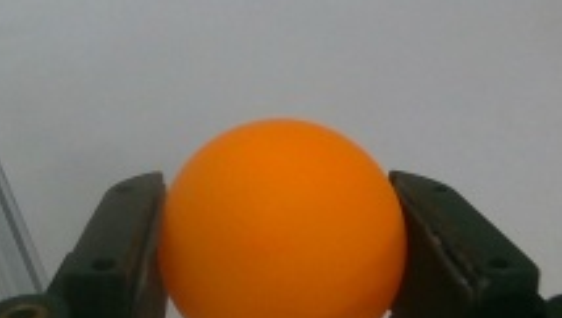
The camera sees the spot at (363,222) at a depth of 7.3 cm.
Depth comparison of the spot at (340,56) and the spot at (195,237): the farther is the spot at (340,56).
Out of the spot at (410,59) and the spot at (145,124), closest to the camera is the spot at (145,124).
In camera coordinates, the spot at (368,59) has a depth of 30.1 cm.
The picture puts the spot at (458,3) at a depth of 34.8 cm.
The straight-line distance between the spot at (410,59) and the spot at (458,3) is 6.4 cm.
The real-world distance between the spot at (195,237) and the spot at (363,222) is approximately 2.2 cm.
